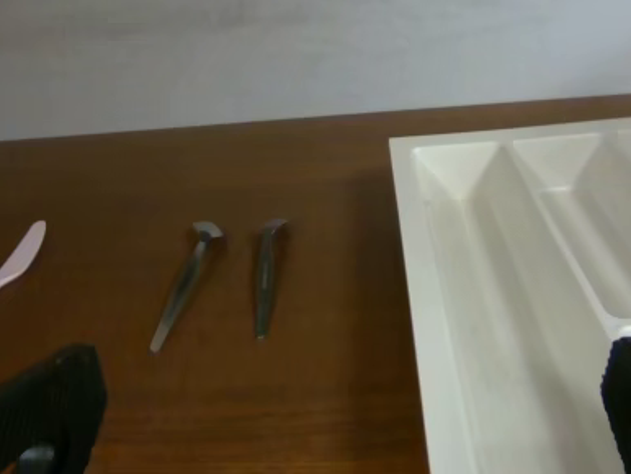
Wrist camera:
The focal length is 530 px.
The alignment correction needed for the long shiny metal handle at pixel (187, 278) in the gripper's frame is 125 mm left and 162 mm down.
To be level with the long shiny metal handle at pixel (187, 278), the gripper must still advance 245 mm.
